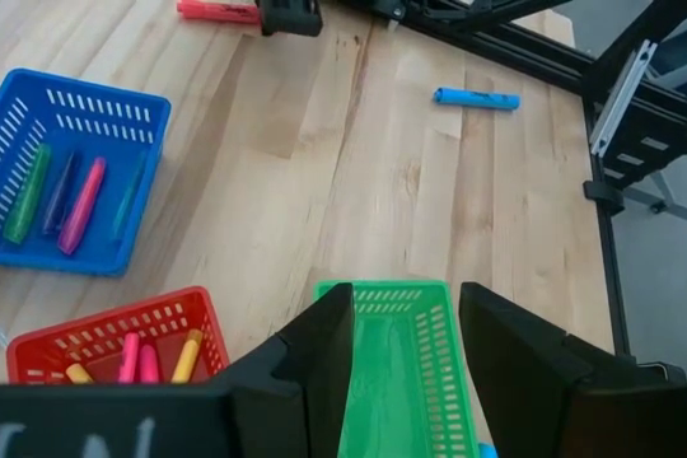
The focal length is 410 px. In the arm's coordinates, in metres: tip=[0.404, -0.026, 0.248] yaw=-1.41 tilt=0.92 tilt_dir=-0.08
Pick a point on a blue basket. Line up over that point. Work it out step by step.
Blue basket: at (68, 113)
Going straight down, the gripper lands at: (290, 416)
Gap right in the image ≈ -0.212 m
Gap up in the image ≈ 0.221 m
Image right, in the arm's axes = (cos(yaw), sin(yaw)) = (cos(-1.41), sin(-1.41)) = (0.160, -0.987)
Image up, in the arm's axes = (-sin(yaw), cos(yaw)) = (0.987, 0.160)
Move = gap right × image right + gap up × image up = -0.212 × (0.160, -0.987) + 0.221 × (0.987, 0.160) = (0.184, 0.245) m
Target = tip + move = (0.404, -0.026) + (0.184, 0.245) = (0.588, 0.219) m
Length of the move = √(0.184² + 0.245²) = 0.306 m
Already lined up (within 0.02 m)? 0.306 ≥ 0.02, so no
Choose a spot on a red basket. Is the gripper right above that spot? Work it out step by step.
Red basket: at (84, 341)
Going straight down, the gripper lands at: (290, 416)
Gap right in the image ≈ -0.144 m
Gap up in the image ≈ 0.037 m
Image right, in the arm's axes = (cos(yaw), sin(yaw)) = (cos(-1.41), sin(-1.41)) = (0.160, -0.987)
Image up, in the arm's axes = (-sin(yaw), cos(yaw)) = (0.987, 0.160)
Move = gap right × image right + gap up × image up = -0.144 × (0.160, -0.987) + 0.037 × (0.987, 0.160) = (0.013, 0.148) m
Target = tip + move = (0.404, -0.026) + (0.013, 0.148) = (0.417, 0.122) m
Length of the move = √(0.013² + 0.148²) = 0.149 m
Lined up (within 0.02 m)? 0.149 ≥ 0.02, so no
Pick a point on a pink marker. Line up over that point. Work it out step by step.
Pink marker: at (132, 339)
Going straight down, the gripper lands at: (290, 416)
Gap right in the image ≈ -0.116 m
Gap up in the image ≈ 0.041 m
Image right, in the arm's axes = (cos(yaw), sin(yaw)) = (cos(-1.41), sin(-1.41)) = (0.160, -0.987)
Image up, in the arm's axes = (-sin(yaw), cos(yaw)) = (0.987, 0.160)
Move = gap right × image right + gap up × image up = -0.116 × (0.160, -0.987) + 0.041 × (0.987, 0.160) = (0.022, 0.121) m
Target = tip + move = (0.404, -0.026) + (0.022, 0.121) = (0.426, 0.095) m
Length of the move = √(0.022² + 0.121²) = 0.123 m
Already lined up (within 0.02 m)? 0.123 ≥ 0.02, so no
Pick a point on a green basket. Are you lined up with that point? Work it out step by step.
Green basket: at (410, 414)
Going straight down, the gripper lands at: (290, 416)
Gap right in the image ≈ 0.099 m
Gap up in the image ≈ 0.004 m
Image right, in the arm's axes = (cos(yaw), sin(yaw)) = (cos(-1.41), sin(-1.41)) = (0.160, -0.987)
Image up, in the arm's axes = (-sin(yaw), cos(yaw)) = (0.987, 0.160)
Move = gap right × image right + gap up × image up = 0.099 × (0.160, -0.987) + 0.004 × (0.987, 0.160) = (0.020, -0.097) m
Target = tip + move = (0.404, -0.026) + (0.020, -0.097) = (0.424, -0.123) m
Length of the move = √(0.020² + (-0.097)²) = 0.099 m
Lined up (within 0.02 m)? 0.099 ≥ 0.02, so no
